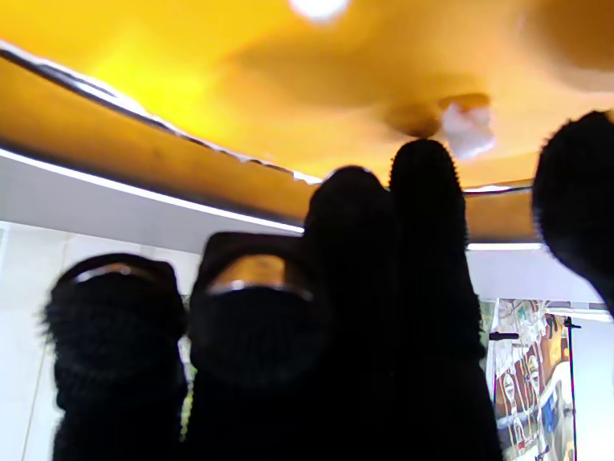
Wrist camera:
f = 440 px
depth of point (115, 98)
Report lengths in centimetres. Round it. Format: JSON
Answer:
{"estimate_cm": 10}
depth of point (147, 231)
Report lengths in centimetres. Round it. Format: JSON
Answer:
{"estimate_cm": 36}
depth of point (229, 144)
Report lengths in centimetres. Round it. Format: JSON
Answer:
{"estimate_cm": 12}
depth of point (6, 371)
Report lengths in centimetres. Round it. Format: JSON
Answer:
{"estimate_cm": 34}
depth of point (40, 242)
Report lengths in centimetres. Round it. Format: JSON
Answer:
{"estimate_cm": 36}
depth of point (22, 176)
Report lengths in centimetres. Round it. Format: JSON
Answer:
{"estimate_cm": 23}
